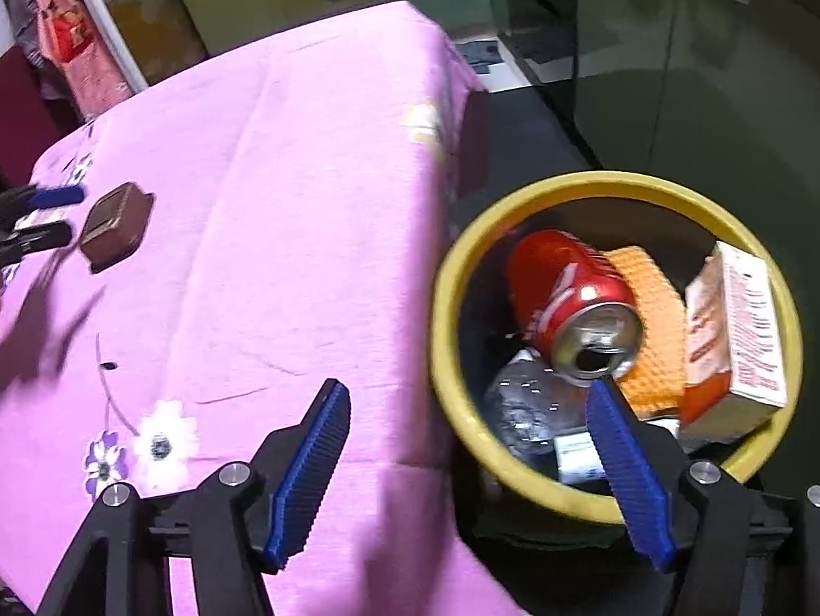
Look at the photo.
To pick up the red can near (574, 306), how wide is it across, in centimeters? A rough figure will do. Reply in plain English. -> A gripper closing on the red can near (574, 306) needs an opening of about 6 cm.
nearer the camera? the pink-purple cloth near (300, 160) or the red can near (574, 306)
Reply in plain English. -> Out of the pink-purple cloth near (300, 160) and the red can near (574, 306), closest to the camera is the red can.
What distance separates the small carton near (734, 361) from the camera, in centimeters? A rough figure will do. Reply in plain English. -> From the lens, the small carton near (734, 361) is about 18 cm away.
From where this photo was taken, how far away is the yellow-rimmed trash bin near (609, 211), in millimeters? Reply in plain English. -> From where the picture was taken, the yellow-rimmed trash bin near (609, 211) is about 308 mm away.
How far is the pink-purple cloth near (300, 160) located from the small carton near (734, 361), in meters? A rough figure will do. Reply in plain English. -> The distance of the pink-purple cloth near (300, 160) from the small carton near (734, 361) is about 0.30 m.
